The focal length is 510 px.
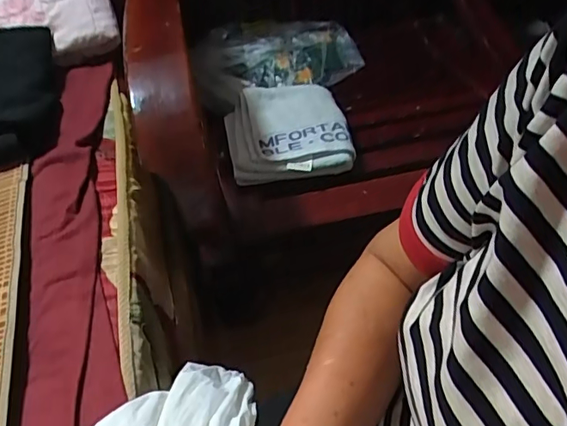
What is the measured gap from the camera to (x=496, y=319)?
10.45 inches

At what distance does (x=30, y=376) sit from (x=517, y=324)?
419 millimetres

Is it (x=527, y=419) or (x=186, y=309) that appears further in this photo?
(x=186, y=309)

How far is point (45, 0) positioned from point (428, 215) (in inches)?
27.26

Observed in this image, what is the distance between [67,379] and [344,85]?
636 mm

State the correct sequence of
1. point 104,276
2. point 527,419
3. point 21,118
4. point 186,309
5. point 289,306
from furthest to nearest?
point 289,306
point 186,309
point 21,118
point 104,276
point 527,419

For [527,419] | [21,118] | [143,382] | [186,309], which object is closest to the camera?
[527,419]

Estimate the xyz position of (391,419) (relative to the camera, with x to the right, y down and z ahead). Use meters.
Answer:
(0.080, 0.154, 0.382)

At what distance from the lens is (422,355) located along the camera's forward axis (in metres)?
0.319

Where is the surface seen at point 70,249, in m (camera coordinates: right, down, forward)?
(-0.227, 0.039, 0.547)

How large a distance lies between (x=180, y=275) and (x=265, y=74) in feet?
1.210

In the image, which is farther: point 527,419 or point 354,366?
point 354,366

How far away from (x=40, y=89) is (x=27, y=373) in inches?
15.16

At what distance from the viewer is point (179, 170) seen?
0.537m

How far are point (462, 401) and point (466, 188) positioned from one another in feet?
0.412

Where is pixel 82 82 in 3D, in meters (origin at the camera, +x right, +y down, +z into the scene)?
(-0.286, -0.187, 0.730)

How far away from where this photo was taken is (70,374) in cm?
46.7

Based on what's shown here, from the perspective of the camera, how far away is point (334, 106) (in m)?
0.759

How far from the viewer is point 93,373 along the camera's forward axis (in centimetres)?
46.7

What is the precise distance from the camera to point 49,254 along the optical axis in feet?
1.773

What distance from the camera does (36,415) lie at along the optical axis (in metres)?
0.439

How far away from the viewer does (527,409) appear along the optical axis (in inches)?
10.16

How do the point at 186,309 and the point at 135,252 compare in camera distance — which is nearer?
the point at 135,252
